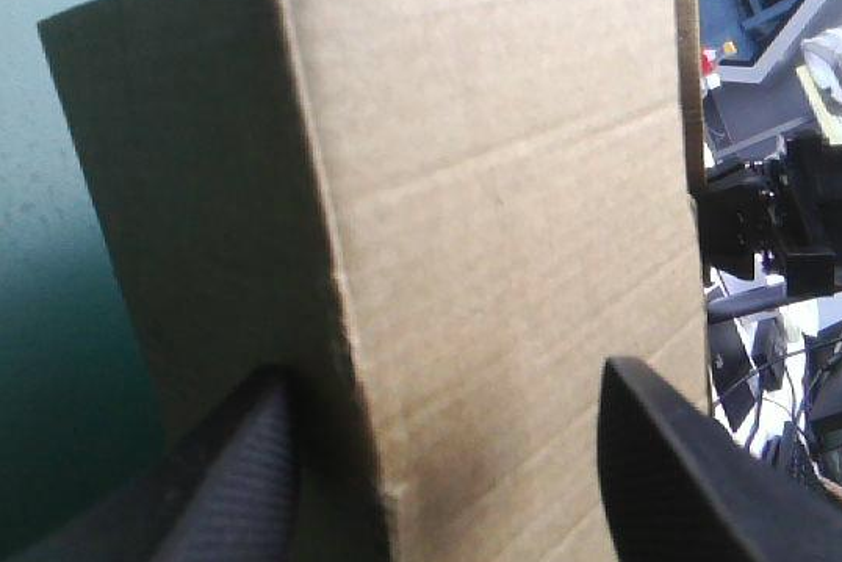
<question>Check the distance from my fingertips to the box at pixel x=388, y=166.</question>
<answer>0.04 meters</answer>
